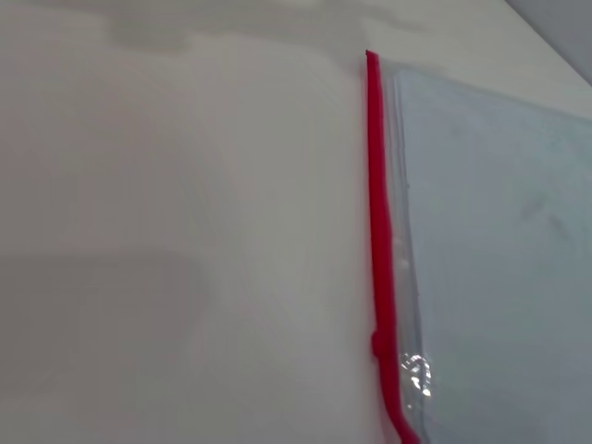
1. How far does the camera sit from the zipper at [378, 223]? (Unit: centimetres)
28.9 centimetres.
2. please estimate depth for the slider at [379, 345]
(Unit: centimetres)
24.4 centimetres.
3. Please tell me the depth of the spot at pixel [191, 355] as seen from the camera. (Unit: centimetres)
21.8 centimetres.
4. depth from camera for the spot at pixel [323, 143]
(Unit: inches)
12.5 inches.
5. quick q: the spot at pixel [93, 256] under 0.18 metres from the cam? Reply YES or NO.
NO.
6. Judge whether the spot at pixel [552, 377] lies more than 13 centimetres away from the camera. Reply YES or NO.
YES.
